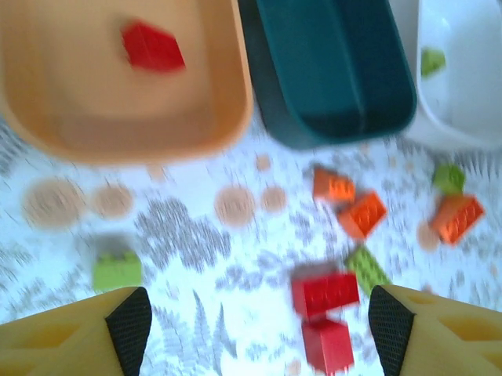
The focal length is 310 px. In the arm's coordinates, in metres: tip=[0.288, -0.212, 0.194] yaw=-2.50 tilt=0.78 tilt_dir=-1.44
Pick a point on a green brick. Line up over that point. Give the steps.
Green brick: pixel (432, 60)
Spot straight below the gripper: (165, 271)
Gap right in the image ≈ 0.324 m
Gap up in the image ≈ 0.257 m
Image right, in the arm's axes = (cos(yaw), sin(yaw)) = (cos(-2.50), sin(-2.50)) = (-0.801, -0.598)
Image up, in the arm's axes = (-sin(yaw), cos(yaw)) = (0.598, -0.801)
Move = gap right · image right + gap up · image up = 0.324 · (-0.801, -0.598) + 0.257 · (0.598, -0.801) = (-0.106, -0.400) m
Goal = tip + move = (0.288, -0.212) + (-0.106, -0.400) = (0.182, -0.612) m
Distance to move = √((-0.106)² + (-0.400)²) = 0.414 m
Lined up already (within 0.02 m)? 0.414 ≥ 0.02, so no
